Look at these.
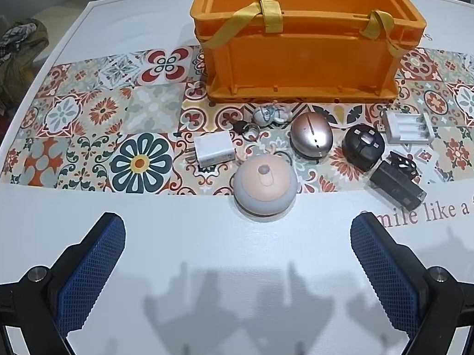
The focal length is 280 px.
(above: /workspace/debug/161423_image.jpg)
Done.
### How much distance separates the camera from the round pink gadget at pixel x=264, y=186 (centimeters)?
30.0

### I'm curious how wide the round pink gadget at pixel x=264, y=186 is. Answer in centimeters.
7.2

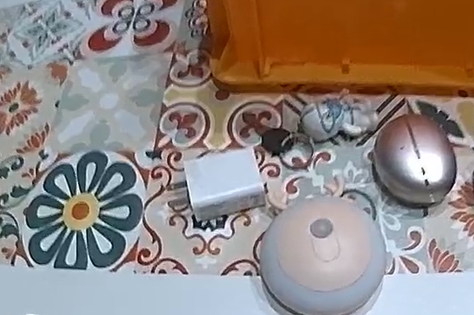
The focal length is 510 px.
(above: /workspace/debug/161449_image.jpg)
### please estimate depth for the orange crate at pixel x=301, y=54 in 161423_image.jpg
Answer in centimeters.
34.0

